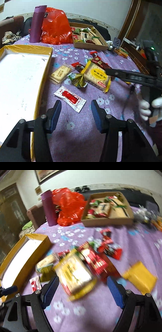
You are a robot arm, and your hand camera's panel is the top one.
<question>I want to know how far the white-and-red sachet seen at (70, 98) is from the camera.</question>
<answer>roughly 17.1cm</answer>
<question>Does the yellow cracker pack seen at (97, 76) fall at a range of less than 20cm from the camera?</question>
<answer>no</answer>
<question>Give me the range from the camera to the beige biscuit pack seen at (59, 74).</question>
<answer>roughly 21.4cm</answer>
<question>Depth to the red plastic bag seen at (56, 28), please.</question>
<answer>roughly 31.9cm</answer>
